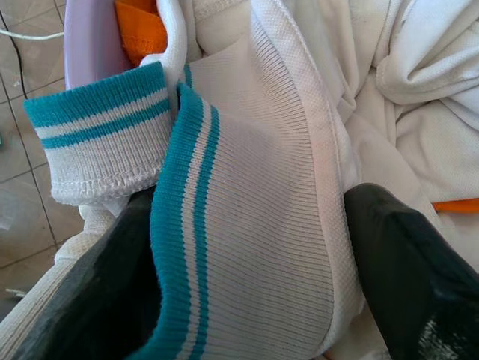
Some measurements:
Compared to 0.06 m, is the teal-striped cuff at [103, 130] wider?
no
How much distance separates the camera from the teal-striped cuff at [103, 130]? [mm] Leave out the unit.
69
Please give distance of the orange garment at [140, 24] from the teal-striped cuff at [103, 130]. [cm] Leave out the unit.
4.5
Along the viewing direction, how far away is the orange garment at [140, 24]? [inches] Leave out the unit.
3.7
